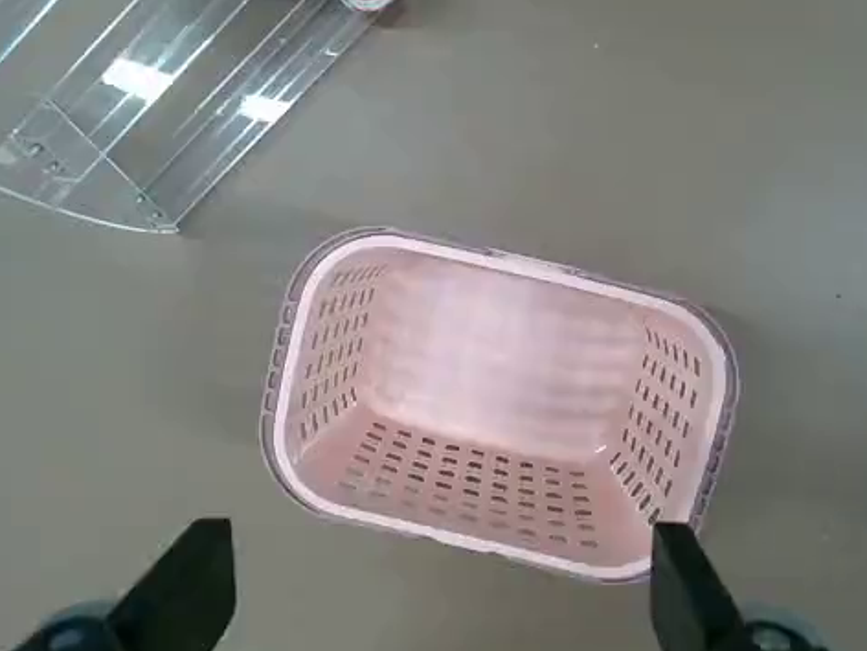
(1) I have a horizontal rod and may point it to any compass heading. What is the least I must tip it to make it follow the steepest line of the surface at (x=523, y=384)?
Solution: 1°
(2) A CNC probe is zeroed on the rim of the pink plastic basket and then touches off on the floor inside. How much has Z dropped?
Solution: 0.171 metres
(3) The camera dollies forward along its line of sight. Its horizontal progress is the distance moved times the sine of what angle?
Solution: 10°
